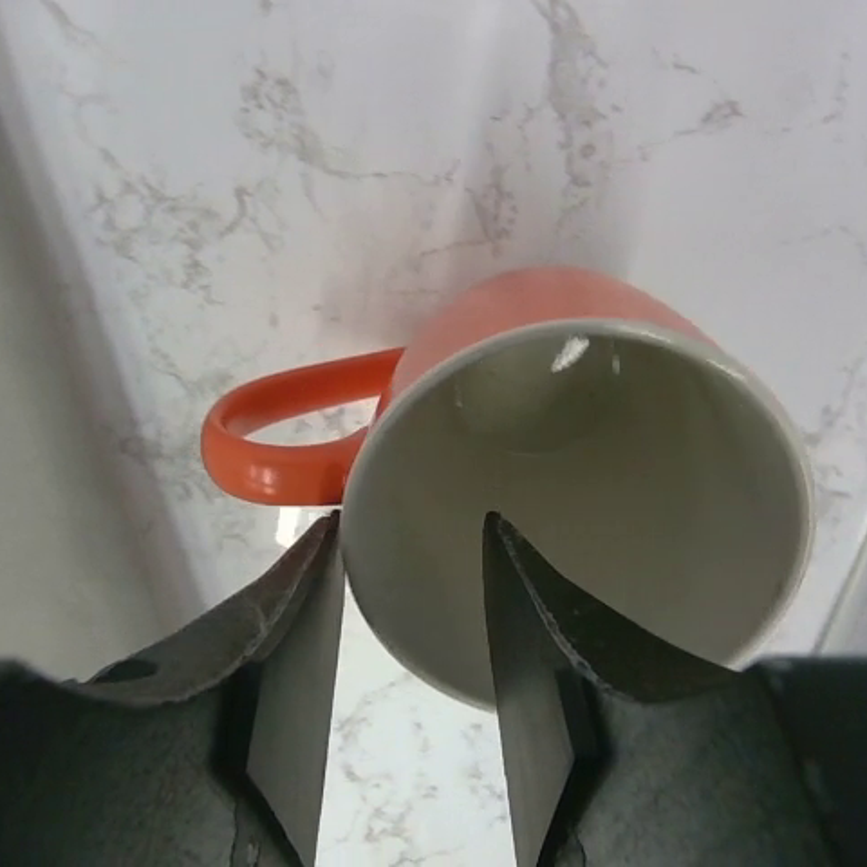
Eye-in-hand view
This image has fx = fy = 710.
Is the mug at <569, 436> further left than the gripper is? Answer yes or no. No
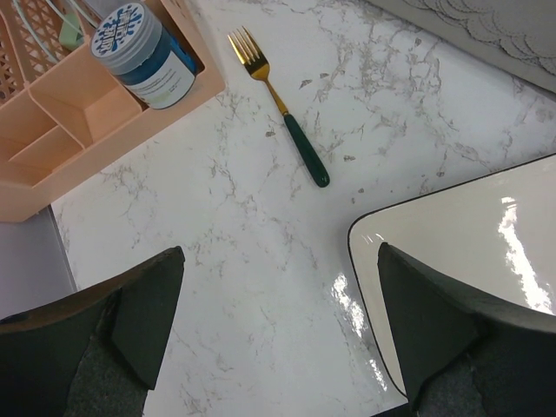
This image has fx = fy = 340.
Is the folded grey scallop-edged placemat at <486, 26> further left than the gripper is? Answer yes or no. No
